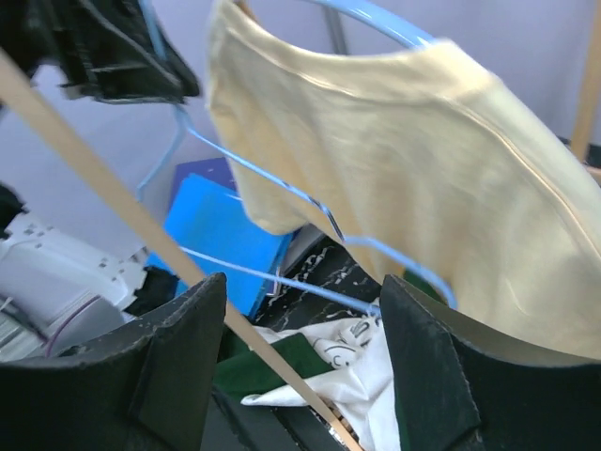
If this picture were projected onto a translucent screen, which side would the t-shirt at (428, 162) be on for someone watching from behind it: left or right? left
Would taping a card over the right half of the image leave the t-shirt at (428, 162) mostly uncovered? no
